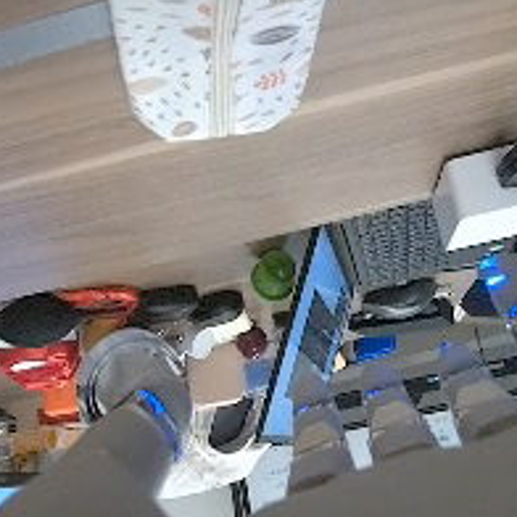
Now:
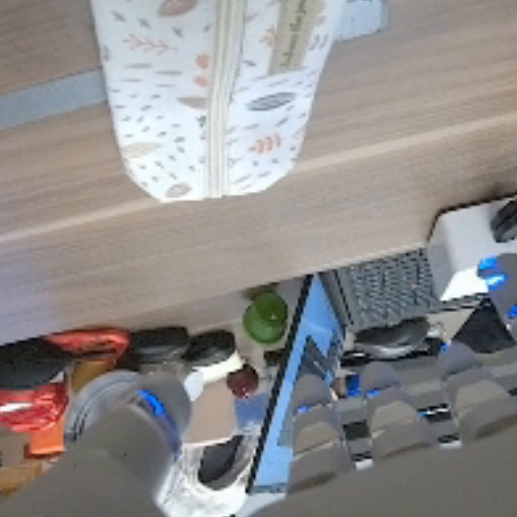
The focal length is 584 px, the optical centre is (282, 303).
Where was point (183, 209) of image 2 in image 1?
[189, 153]
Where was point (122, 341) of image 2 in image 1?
[132, 299]
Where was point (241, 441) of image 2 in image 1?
[251, 405]
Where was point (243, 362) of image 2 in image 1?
[251, 324]
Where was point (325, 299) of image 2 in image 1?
[332, 256]
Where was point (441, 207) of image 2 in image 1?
[446, 153]
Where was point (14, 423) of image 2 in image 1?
[28, 381]
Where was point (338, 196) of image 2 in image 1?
[344, 141]
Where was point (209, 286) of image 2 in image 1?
[216, 238]
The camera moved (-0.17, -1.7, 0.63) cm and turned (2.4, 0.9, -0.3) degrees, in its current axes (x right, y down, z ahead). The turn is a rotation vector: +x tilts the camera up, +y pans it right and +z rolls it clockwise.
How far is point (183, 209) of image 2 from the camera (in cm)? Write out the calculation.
In image 1: (189, 153)
Lens distortion: small, but non-square pixels can throw off triangulation
Depth by eye ≈ 34.7 cm
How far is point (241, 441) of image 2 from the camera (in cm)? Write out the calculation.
In image 1: (251, 405)
Lens distortion: small, but non-square pixels can throw off triangulation
Depth by eye ≈ 163.6 cm
